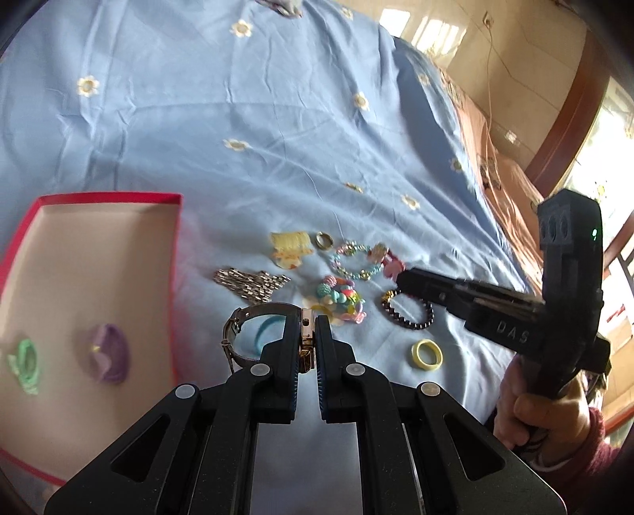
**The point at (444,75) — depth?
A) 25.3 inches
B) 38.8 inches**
A)

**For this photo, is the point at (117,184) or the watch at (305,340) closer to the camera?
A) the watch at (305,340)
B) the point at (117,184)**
A)

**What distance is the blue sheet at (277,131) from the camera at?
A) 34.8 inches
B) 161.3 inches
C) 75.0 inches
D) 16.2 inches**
D)

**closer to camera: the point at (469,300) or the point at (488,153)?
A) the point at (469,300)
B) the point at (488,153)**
A)

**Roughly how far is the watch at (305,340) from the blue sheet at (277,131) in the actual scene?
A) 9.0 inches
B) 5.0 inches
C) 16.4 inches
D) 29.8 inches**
C)

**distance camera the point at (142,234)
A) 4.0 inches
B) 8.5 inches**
B)

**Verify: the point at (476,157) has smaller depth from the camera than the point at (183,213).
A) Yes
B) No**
B)

